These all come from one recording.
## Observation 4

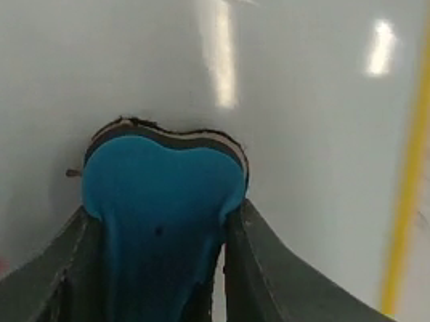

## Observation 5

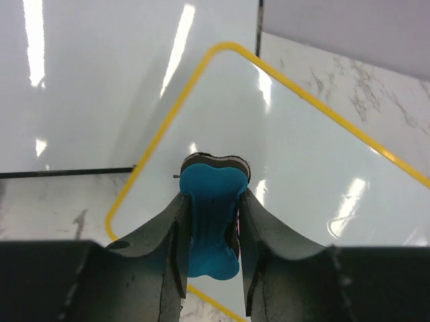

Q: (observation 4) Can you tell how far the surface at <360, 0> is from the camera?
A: Roughly 15.6 cm from the viewpoint.
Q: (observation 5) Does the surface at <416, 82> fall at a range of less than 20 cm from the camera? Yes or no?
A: no
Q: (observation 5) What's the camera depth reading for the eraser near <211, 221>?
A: Close to 13.5 cm.
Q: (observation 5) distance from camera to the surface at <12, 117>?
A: Roughly 23.3 cm from the viewpoint.
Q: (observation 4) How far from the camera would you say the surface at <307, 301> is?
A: Depth: 9.1 cm.
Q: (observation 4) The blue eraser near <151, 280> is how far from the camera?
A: 13.5 cm from the camera.
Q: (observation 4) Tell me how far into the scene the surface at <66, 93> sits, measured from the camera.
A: Approximately 14.5 cm.
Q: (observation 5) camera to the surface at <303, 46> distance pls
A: Estimated at 46.8 cm.
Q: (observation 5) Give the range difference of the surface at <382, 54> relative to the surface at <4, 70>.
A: It's 26.7 cm deeper.
